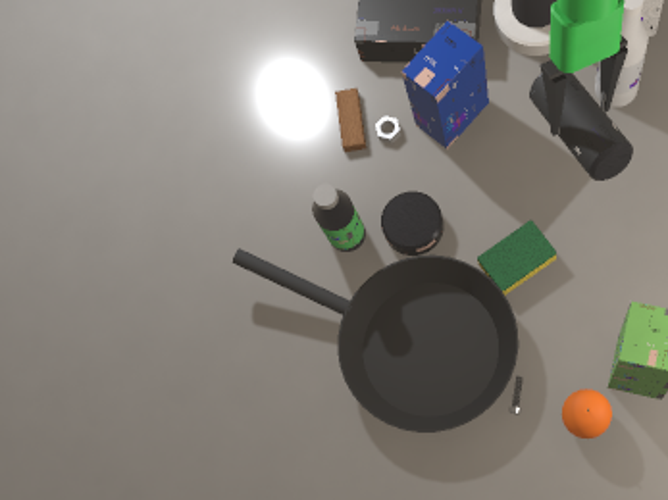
Prompt: distance camera the pan near (418, 339)
(in cm)
Response: 135

Prompt: Is the can near (586, 129) set back farther from the camera than the bottle near (337, 218)? (yes/no)
Response: no

Prompt: In this picture, how far from the camera is point (368, 300)? (in cm)
Response: 136

Prompt: What distance separates point (476, 12) from the camera? (in cm)
Response: 142

Prompt: Depth estimate for point (399, 220), please. (in cm)
Response: 137

Prompt: camera to point (532, 227) distance pls
(in cm)
Response: 134

Prompt: When you look at this photo, can you tell me which of the two, point (360, 2) or point (665, 349), is positioned farther away from the camera that took it?
Response: point (360, 2)

Prompt: dist the can near (586, 129) to point (476, 12)? (in cm)
Response: 44

